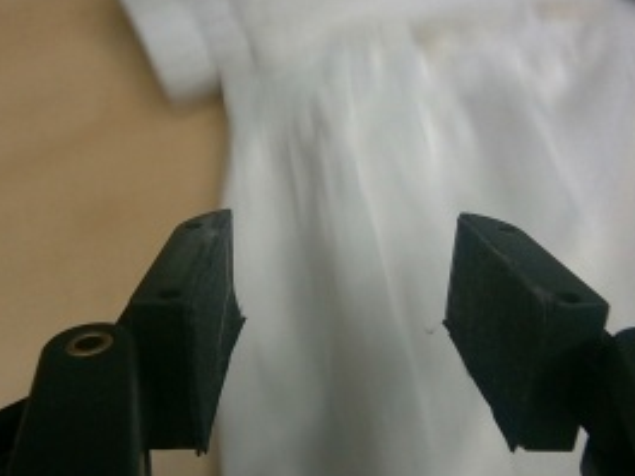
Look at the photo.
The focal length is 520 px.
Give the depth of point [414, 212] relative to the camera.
About 0.196 m
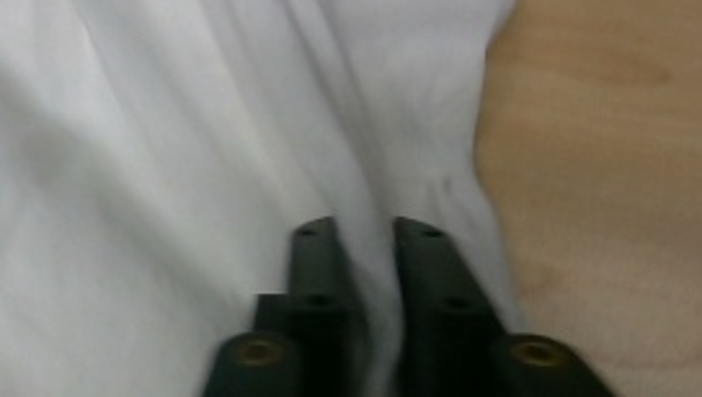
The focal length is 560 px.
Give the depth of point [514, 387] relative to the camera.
About 0.063 m
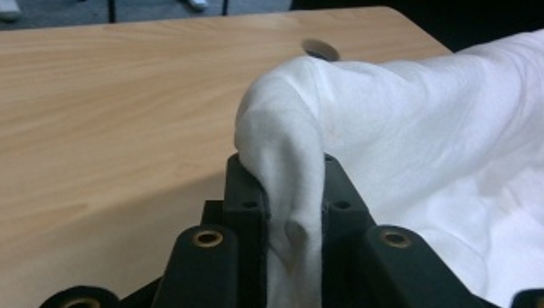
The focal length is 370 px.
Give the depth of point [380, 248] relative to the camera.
About 0.069 m
